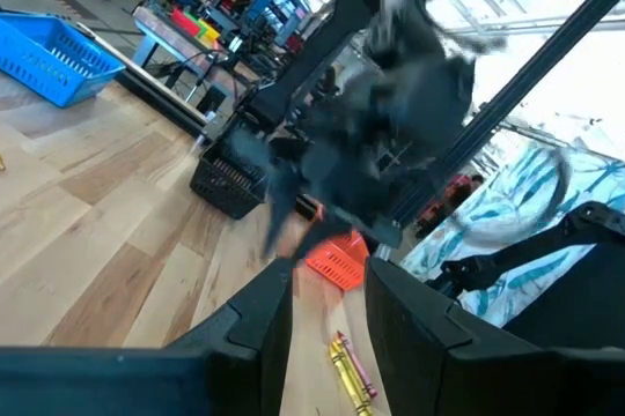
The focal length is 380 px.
Is a rightward move of the pink crayon at <340, 336> required to bring it in line with the stationary gripper? True or false? False
would moving the black basket at <228, 180> left put more distance between it and the gripper? True or false? True
Should the gripper move up or down in the image if it needs to get closer to the pink crayon at <340, 336>? Down
Versus the yellow crayon at <348, 383>, is the black basket at <228, 180> further right or further left in the image? Left
